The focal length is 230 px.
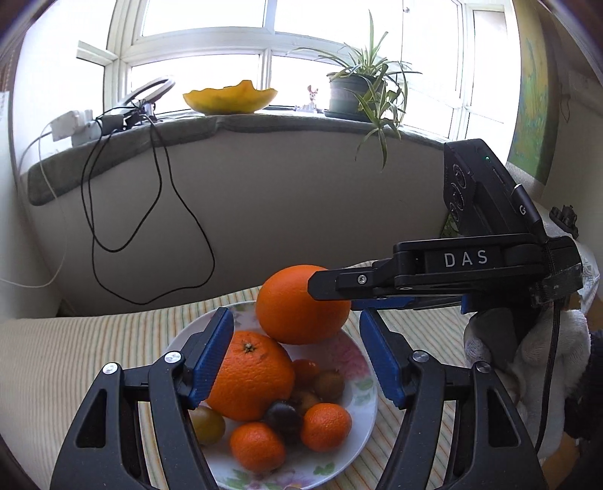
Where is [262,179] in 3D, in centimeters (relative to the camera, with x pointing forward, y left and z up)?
(40.3, 6.3, 12.9)

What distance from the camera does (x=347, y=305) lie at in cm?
17.1

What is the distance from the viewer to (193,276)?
0.458 metres

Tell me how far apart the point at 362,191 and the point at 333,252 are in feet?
0.545

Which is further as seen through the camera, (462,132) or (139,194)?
(462,132)

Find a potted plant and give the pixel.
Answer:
(358, 90)

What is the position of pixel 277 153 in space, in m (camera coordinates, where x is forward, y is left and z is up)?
(0.386, 0.036, 0.172)

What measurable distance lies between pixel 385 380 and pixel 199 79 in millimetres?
1213

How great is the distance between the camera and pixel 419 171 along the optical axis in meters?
0.534

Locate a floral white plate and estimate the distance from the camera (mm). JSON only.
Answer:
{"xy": [363, 408], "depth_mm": 144}

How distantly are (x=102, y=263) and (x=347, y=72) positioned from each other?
62.2cm

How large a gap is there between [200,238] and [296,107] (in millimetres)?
866

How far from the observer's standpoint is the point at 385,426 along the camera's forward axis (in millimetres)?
149

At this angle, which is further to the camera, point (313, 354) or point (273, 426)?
point (313, 354)

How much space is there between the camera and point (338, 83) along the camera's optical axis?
0.385 meters

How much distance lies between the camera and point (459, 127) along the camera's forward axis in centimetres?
140.3

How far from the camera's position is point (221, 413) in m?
0.122

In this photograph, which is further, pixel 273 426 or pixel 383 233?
pixel 383 233

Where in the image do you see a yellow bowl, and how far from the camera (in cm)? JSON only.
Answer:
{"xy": [230, 100], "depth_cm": 32.0}

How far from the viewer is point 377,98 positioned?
12.60 inches
